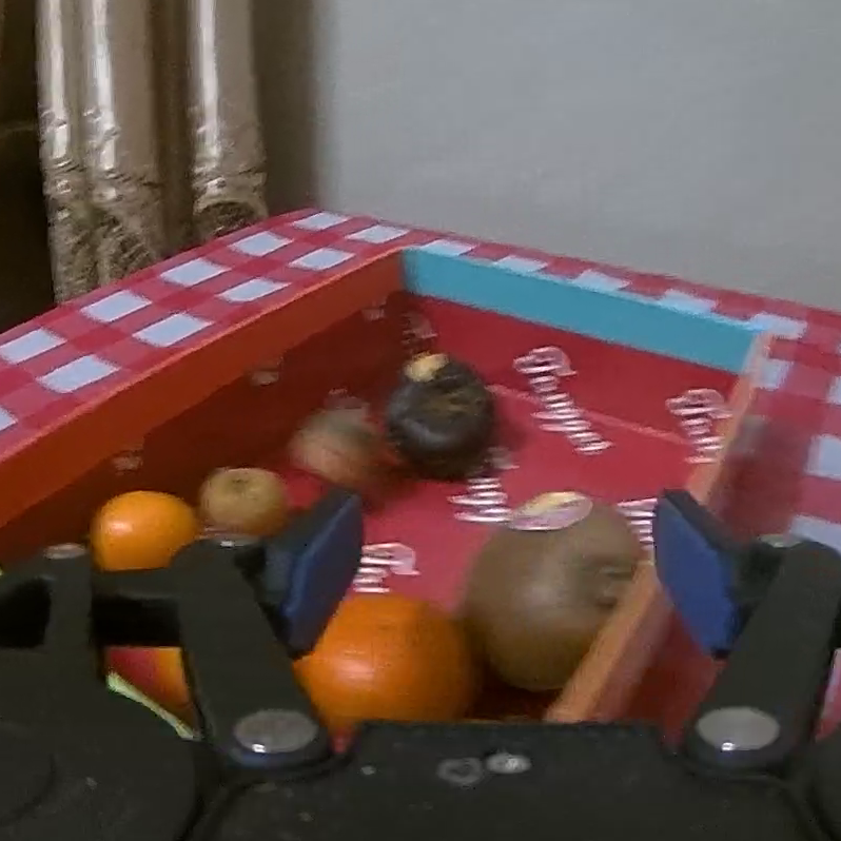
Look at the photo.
From which side should air be blown at the brown fruit at [240, 497] to move it away from the photo's middle, right or left?
right
Which way should the wrist shift in the image, left or right, to go from hovering above the kiwi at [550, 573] to hovering above the brown fruit at [240, 497]?
left
To find the kiwi in a copy of this photo rotated 180 degrees, should you look on the left or right?
left
Compared with the dark fruit at [438, 416], does the kiwi need the focus ring turned more toward infinity?
no
Suppose you skip the kiwi except when it is nearer the camera than the dark fruit at [438, 416]. Do you skip the kiwi?
no
